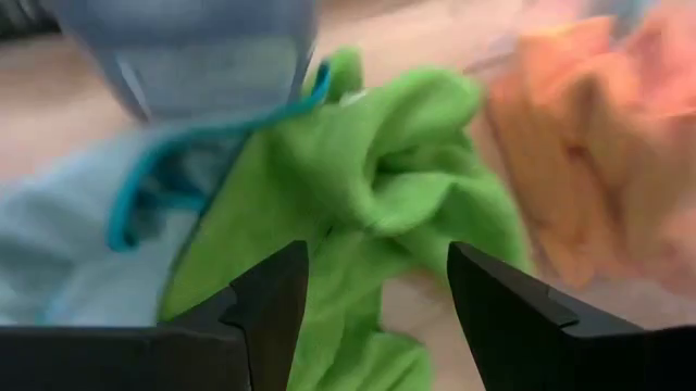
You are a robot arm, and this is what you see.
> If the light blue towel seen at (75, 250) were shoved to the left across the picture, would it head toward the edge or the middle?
the edge
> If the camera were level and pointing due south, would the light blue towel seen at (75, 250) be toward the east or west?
east
